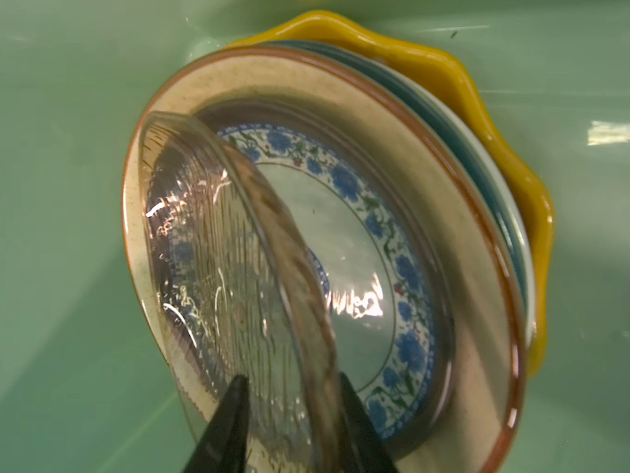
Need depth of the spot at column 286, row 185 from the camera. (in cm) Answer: 12.3 centimeters
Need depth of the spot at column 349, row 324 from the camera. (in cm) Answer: 12.9 centimeters
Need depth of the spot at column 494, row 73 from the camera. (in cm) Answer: 11.5 centimeters
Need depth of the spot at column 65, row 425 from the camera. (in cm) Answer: 16.7 centimeters
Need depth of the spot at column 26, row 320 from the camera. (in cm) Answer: 14.5 centimeters
